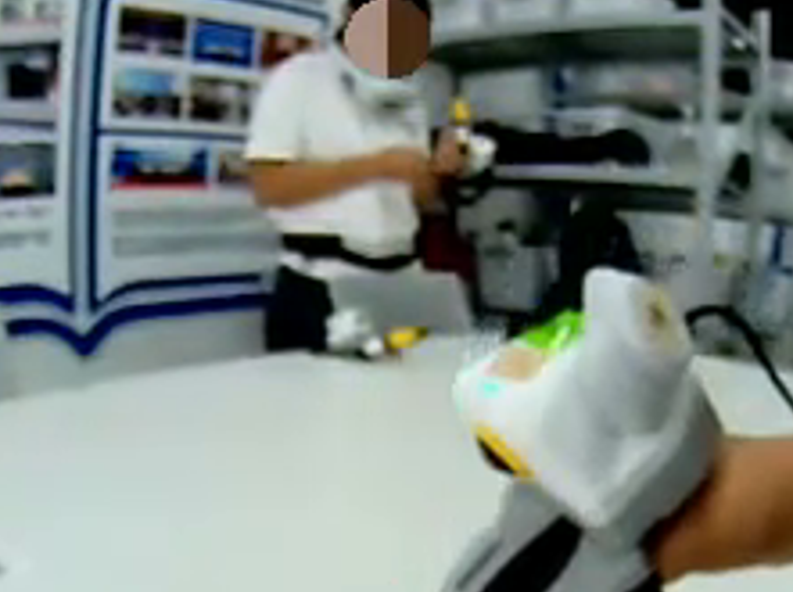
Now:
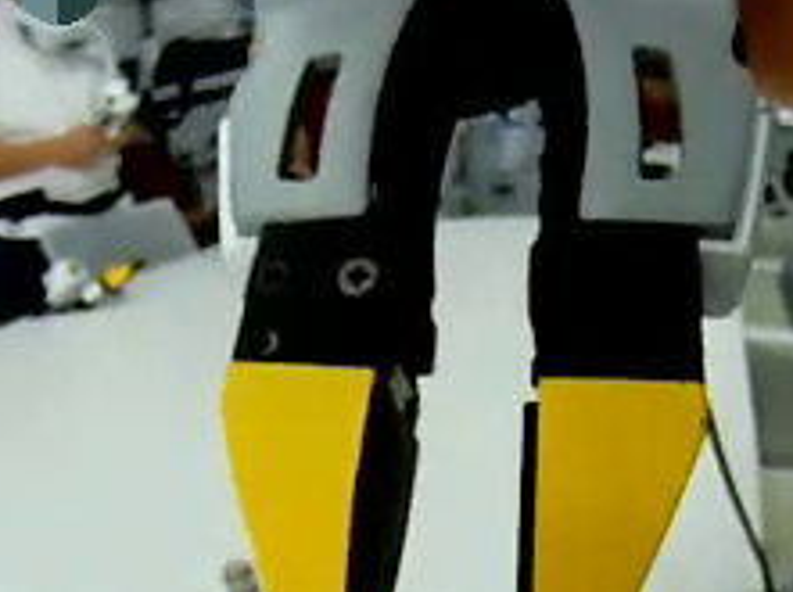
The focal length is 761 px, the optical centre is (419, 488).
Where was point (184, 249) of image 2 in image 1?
[464, 327]
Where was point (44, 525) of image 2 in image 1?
[316, 549]
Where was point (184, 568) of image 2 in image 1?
out of view
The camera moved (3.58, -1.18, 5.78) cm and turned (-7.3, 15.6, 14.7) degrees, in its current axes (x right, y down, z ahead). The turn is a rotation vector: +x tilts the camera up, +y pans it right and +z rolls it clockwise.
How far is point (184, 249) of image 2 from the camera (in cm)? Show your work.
Same point in image 1: (464, 327)
Lens distortion: too large to triangulate
Estimated depth ~ 171.1 cm
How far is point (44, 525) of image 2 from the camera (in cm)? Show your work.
Same point in image 1: (316, 549)
Lens distortion: too large to triangulate
Estimated depth ~ 49.2 cm
